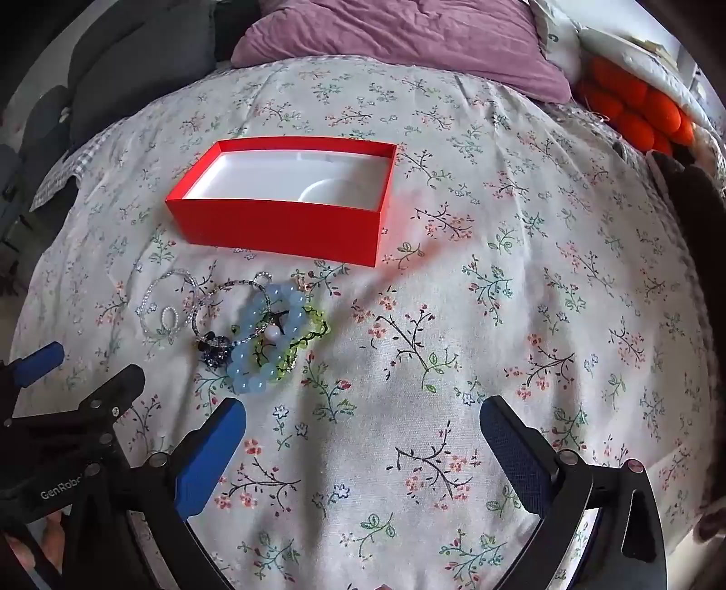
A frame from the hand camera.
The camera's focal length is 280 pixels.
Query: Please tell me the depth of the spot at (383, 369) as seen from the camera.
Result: Approximately 17.6 cm.
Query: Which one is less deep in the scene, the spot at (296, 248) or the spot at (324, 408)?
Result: The spot at (324, 408) is closer.
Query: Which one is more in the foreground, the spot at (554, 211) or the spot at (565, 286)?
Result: the spot at (565, 286)
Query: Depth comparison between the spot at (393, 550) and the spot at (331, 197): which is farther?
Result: The spot at (331, 197) sits farther back.
